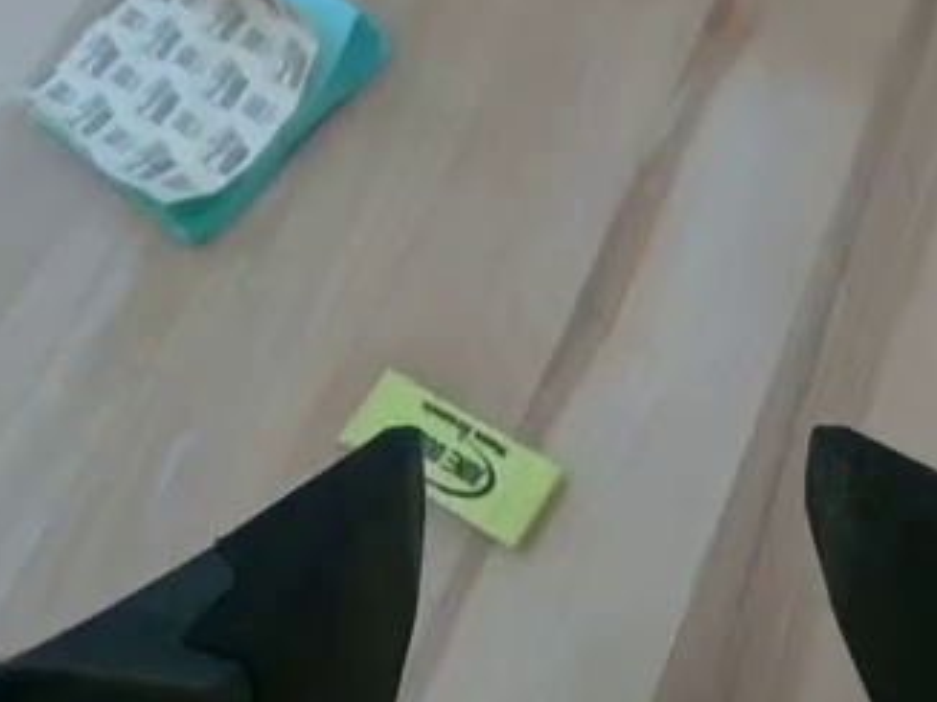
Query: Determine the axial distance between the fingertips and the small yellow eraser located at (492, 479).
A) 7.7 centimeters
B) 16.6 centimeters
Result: A
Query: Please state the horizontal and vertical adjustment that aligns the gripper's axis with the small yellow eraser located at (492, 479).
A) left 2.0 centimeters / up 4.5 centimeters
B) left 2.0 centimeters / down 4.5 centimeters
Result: B
